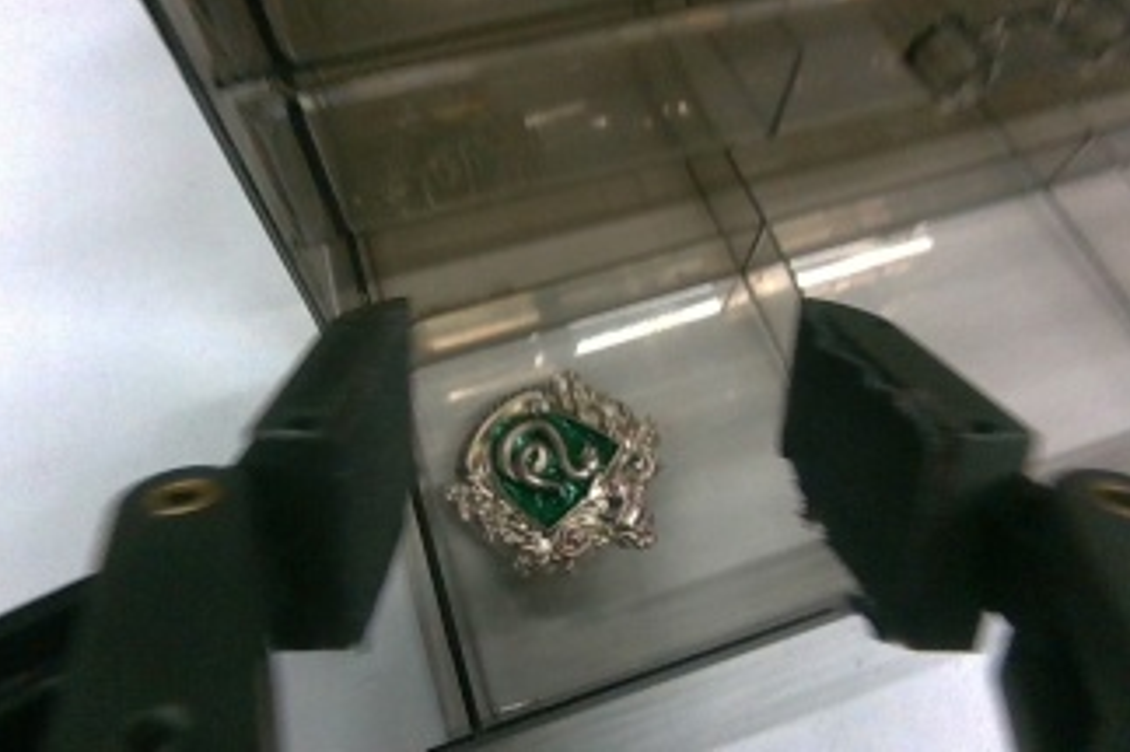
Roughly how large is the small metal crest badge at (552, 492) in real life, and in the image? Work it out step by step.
Actual size ≈ 3.5 cm
Endpoints: (552, 379), (552, 568)
Apparent size = 568 - 379 = 189 px
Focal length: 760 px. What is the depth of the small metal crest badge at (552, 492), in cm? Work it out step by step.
Distance from the camera = focal length * actual size / apparent size = 760 * 3.5 / 189 = 14.1 cm
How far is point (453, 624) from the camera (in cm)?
13.2
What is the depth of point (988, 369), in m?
0.151
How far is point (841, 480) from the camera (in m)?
0.088
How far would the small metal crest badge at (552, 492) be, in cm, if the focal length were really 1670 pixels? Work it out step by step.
Distance from the camera = focal length * actual size / apparent size = 1670 * 3.5 / 189 = 30.9 cm
